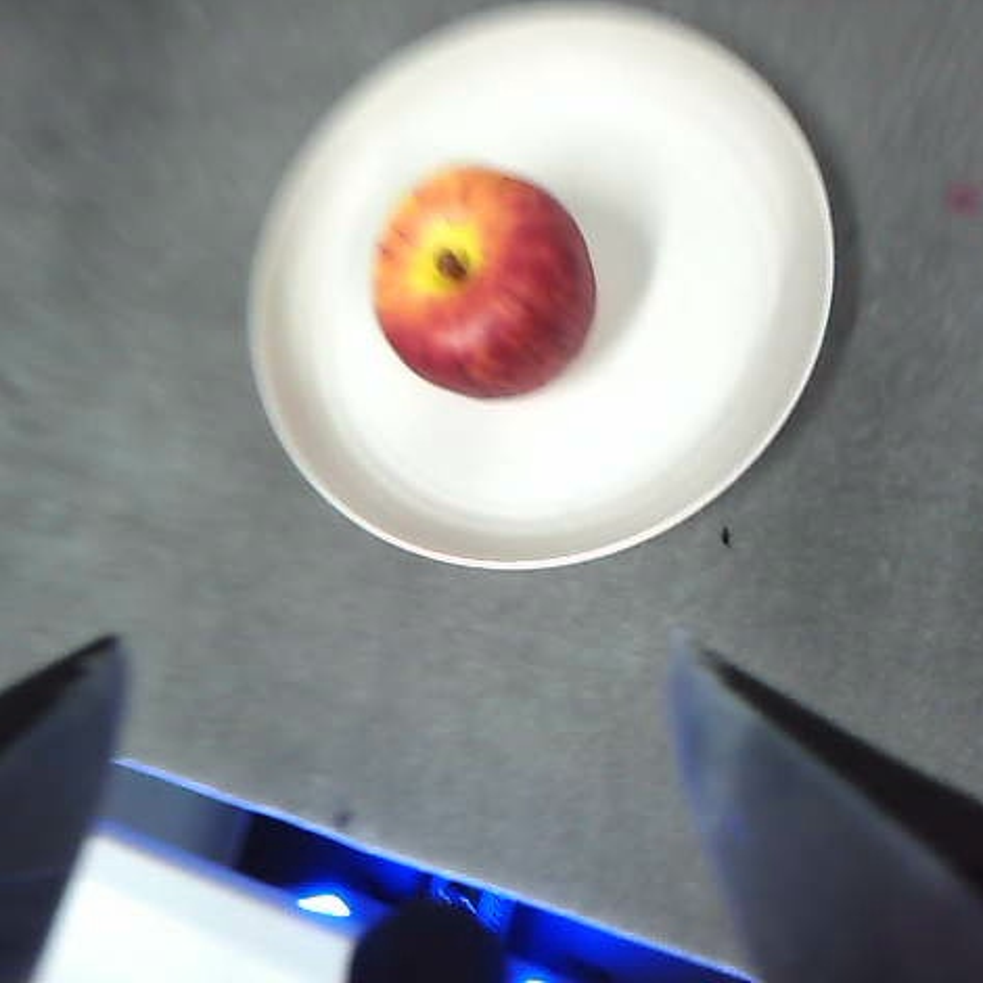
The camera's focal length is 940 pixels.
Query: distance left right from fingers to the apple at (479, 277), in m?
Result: right by 0.019 m
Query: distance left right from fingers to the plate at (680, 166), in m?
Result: right by 0.095 m
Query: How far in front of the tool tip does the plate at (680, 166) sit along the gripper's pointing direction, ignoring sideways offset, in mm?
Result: 254 mm
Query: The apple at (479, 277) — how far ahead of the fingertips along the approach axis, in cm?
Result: 18.6 cm
